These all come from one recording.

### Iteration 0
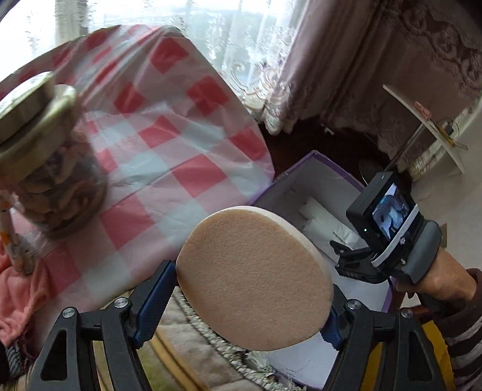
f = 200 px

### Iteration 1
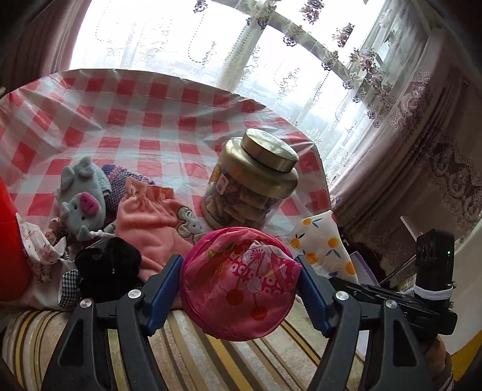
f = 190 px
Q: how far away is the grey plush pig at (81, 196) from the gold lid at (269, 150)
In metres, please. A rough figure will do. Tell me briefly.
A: Around 0.27 meters, point to point.
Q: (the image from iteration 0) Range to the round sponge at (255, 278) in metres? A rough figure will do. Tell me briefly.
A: 0.08 meters.
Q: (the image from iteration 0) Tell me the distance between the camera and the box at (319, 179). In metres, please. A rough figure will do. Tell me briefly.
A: 0.37 meters, roughly.
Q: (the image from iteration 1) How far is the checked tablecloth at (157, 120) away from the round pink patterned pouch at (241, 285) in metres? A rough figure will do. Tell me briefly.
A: roughly 0.56 meters
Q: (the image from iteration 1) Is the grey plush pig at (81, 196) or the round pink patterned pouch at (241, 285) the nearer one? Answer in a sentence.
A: The closer one is the round pink patterned pouch.
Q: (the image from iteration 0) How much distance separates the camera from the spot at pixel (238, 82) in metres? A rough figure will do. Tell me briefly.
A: Around 1.02 meters.
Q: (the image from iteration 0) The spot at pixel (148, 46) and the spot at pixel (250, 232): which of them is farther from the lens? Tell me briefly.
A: Farther: the spot at pixel (148, 46)
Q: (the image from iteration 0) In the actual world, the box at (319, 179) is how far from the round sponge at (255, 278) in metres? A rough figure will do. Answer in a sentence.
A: I get 0.33 meters.
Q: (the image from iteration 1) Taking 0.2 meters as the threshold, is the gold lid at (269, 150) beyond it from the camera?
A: yes
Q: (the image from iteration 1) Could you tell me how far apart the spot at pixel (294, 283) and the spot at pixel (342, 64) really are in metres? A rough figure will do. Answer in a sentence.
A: It comes to 1.10 meters.
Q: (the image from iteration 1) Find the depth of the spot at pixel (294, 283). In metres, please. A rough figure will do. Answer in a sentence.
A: Its depth is about 0.10 meters.
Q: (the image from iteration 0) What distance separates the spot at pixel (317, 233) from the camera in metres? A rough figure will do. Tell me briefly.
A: 0.34 meters.
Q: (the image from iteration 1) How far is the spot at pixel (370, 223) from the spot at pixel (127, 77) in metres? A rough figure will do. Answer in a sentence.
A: The distance is about 2.10 meters.
